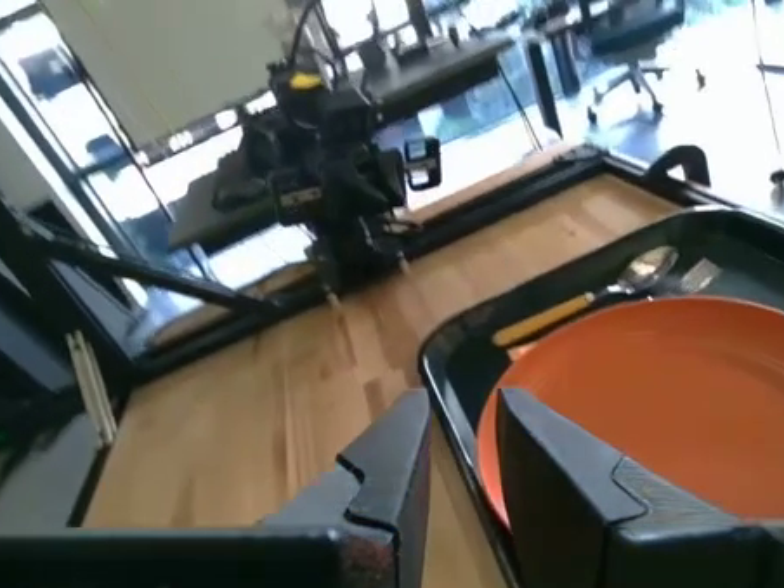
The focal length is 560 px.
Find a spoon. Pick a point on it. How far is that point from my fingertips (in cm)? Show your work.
Where the fingertips would meet: pixel (469, 408), depth ≈ 10.9 cm
Spoon: pixel (656, 261), depth ≈ 53.6 cm
Ahead = object depth − fingertip depth = 53.6 − 10.9 = 42.7 cm
Right of the fingertips ≈ 22.0 cm
Down from the fingertips ≈ -6.8 cm
Straight-line distance = √(ahead² + right² + down²) = √(42.7² + 22.0² + (-6.8)²) = 48.5 cm
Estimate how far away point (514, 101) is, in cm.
335.7
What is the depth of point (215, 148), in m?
3.272
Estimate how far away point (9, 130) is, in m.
2.938
